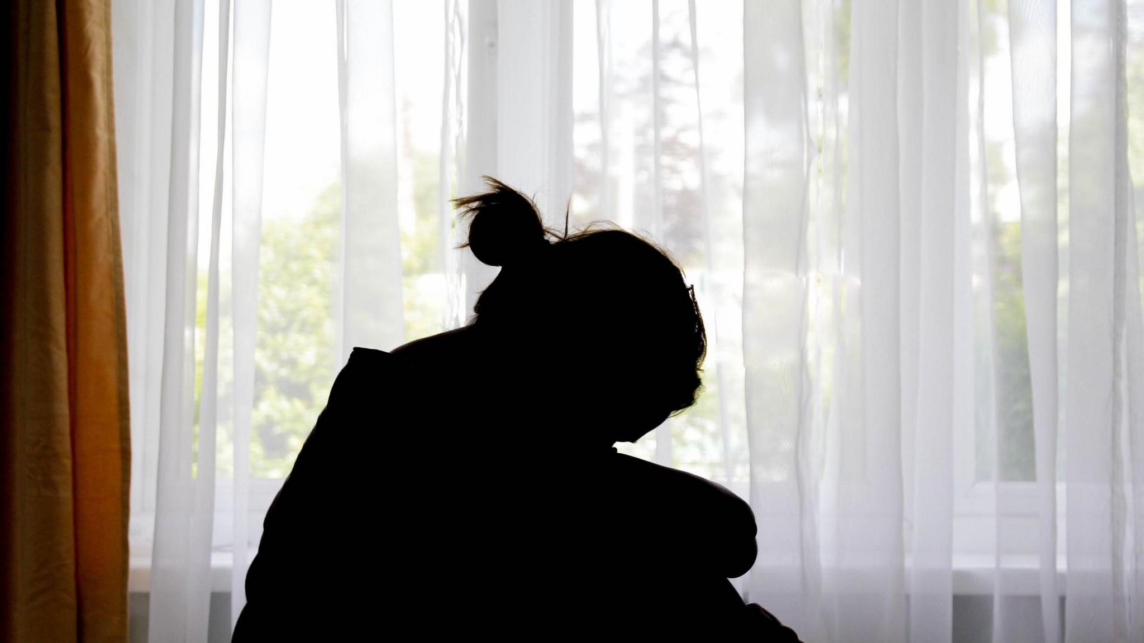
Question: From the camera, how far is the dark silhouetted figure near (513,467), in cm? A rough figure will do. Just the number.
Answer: 109

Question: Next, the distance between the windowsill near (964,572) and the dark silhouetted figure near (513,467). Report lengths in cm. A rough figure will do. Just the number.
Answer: 147

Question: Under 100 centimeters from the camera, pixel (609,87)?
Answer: no

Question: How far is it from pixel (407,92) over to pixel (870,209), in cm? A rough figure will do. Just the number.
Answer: 89

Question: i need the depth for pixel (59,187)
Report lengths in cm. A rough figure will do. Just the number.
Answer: 215

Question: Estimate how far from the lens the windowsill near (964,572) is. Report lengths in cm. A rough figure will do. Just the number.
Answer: 230

